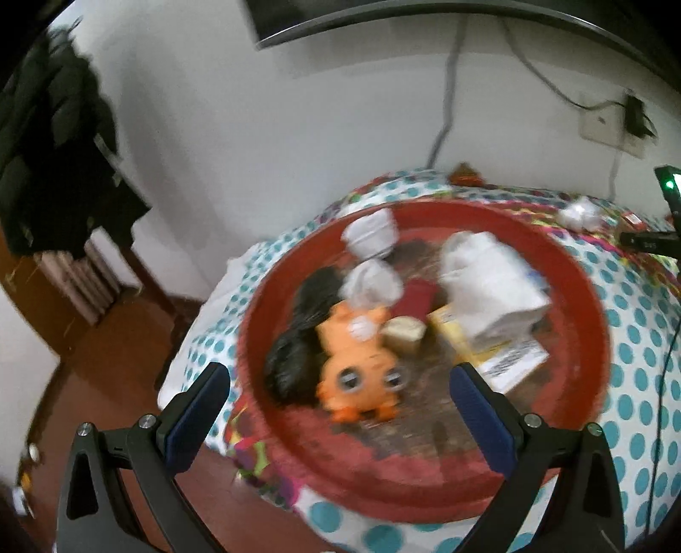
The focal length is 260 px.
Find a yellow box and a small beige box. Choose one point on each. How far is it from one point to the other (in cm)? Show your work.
Yellow box: at (502, 357), depth ≈ 14.9 cm
Small beige box: at (404, 336), depth ≈ 18.7 cm
Gap across the image ≈ 6.4 cm
Depth gap = 18.7 - 14.9 = 3.8 cm
Total distance = √(gap across the image² + depth gap²) = √(6.4² + 3.8²) = 7.4 cm
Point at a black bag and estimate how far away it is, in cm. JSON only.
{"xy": [298, 340], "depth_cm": 19.9}
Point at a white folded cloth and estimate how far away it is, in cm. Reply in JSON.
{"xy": [490, 289], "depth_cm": 13.9}
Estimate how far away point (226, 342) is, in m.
0.40
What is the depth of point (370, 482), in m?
0.14
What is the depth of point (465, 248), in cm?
17.0
